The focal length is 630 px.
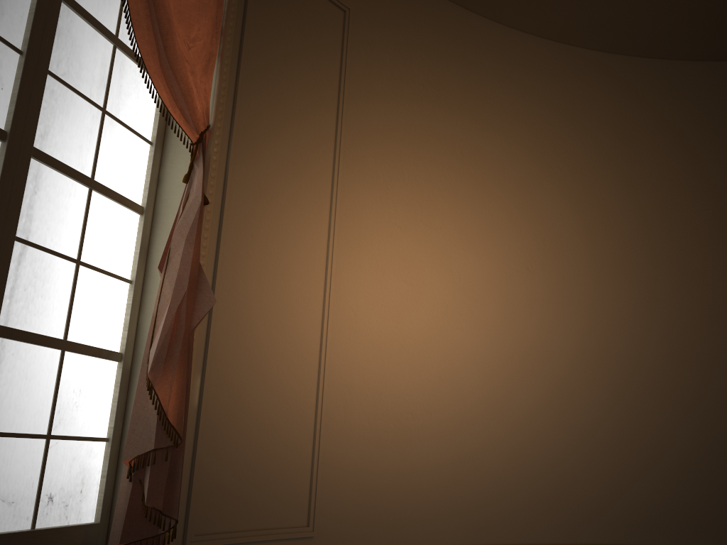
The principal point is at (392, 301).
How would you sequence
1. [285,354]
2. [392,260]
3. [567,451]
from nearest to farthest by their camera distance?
[285,354]
[392,260]
[567,451]

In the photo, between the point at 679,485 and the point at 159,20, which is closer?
the point at 159,20

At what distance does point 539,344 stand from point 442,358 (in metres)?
0.71

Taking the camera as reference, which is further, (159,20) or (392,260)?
(392,260)

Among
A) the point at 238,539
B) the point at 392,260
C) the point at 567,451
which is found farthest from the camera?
the point at 567,451

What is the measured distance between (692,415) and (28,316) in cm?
373

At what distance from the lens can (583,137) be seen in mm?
4373

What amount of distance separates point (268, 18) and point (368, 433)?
2.10 meters

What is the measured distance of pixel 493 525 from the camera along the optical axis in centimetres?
354

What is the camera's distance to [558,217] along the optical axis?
4.17m

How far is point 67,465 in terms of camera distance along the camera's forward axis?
2.24 m

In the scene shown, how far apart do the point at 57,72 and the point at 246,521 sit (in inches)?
73.9

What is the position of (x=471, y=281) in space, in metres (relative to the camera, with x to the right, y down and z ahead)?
(0.48, -0.12, 3.80)

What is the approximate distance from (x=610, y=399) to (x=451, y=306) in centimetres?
123

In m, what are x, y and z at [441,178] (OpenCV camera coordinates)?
(0.30, -0.75, 3.82)

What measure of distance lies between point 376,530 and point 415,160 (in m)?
2.07

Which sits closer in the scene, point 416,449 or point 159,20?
point 159,20

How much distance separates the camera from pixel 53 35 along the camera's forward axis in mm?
2228

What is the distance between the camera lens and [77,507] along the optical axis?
2.28 m

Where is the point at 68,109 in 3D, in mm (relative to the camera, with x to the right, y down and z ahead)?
(-1186, -702, 2303)

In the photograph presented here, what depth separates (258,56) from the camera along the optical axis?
9.75 ft

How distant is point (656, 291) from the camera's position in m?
4.20

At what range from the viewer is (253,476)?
2683 millimetres
